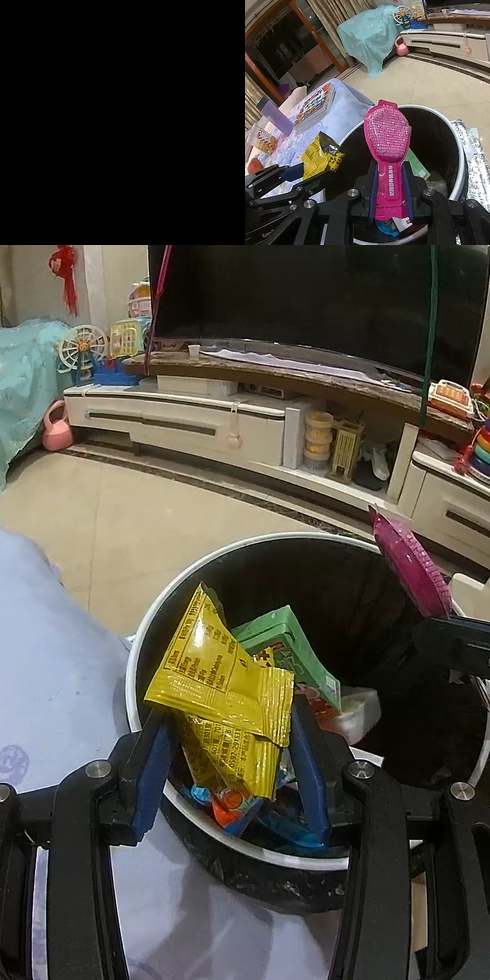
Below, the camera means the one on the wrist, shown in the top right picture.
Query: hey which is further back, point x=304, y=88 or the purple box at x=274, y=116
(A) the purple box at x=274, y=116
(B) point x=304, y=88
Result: B
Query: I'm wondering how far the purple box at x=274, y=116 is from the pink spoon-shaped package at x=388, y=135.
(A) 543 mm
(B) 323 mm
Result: A
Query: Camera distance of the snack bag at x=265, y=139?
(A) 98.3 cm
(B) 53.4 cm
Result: B
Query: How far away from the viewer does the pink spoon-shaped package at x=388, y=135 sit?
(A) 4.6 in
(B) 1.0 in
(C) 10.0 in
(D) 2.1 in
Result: A
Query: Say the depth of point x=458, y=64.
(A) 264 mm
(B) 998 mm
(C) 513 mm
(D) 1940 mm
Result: B
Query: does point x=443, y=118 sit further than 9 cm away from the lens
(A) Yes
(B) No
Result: A
